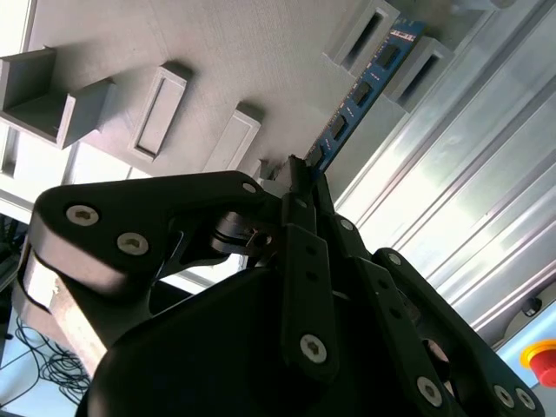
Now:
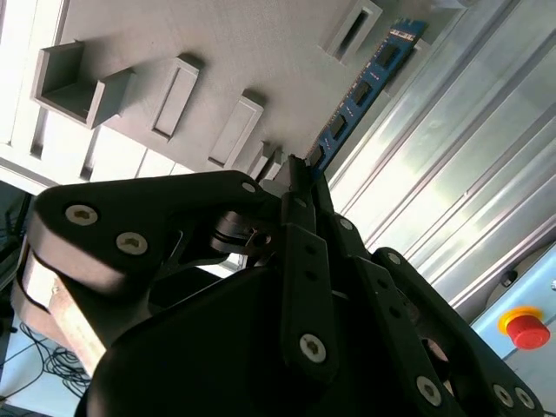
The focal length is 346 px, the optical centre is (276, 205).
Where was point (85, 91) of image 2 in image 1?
[57, 105]
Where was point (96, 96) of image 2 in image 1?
[67, 113]
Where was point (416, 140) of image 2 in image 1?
[433, 157]
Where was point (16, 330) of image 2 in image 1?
[11, 337]
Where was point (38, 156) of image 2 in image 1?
[10, 174]
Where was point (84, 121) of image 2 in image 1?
[54, 140]
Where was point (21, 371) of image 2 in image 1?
[16, 378]
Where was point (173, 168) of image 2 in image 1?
hidden
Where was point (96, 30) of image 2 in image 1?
[69, 35]
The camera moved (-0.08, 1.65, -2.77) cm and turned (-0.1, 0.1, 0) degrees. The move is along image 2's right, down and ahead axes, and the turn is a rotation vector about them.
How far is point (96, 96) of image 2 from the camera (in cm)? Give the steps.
Match in image 1: (67, 113)
Lens distortion: small
With the camera's turn undone = (67, 113) rotated by (0.1, -0.1, 0) degrees = (66, 112)
Shift in x = 66 - 96 = -30 px
Pixels from centre = 66 - 276 = -210 px
Depth = (focal length * move right - pixels from centre * move ahead) / shift = (346 * (-0.08) - (-210) * (-2.77)) / (-30) = (-27.68 - 581.7) / (-30) = -609.38 / (-30) = 20.3 cm
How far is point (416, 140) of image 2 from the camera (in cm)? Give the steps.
Match in image 1: (433, 157)
Lens distortion: small
With the camera's turn undone = (433, 157) rotated by (0.1, -0.1, 0) degrees = (432, 156)
Shift in x = 432 - 416 = 16 px
Pixels from centre = 432 - 276 = 156 px
Depth = (focal length * move right - pixels from centre * move ahead) / shift = (346 * (-0.08) - 156 * (-2.77)) / 16 = (-27.68 - (-432.12)) / 16 = 404.44 / 16 = 25.3 cm
